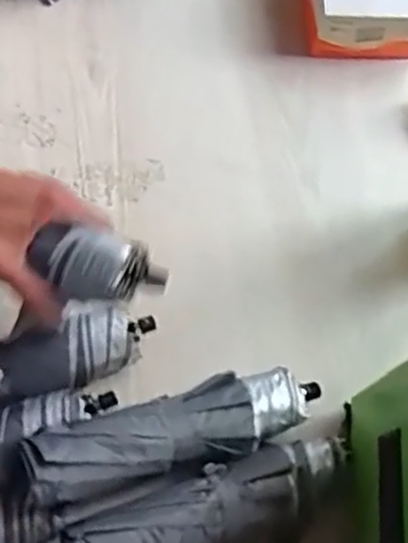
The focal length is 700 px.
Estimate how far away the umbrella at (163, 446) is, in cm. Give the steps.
Edge pixels: (24, 473), (305, 391)
Actual span ≈ 21.1 cm
Apparent span = √((305 − 24)² + (473 − 391)²) = 293 px
Depth = focal length × actual span / apparent span = 700 × 21.1 / 293 = 50.4 cm
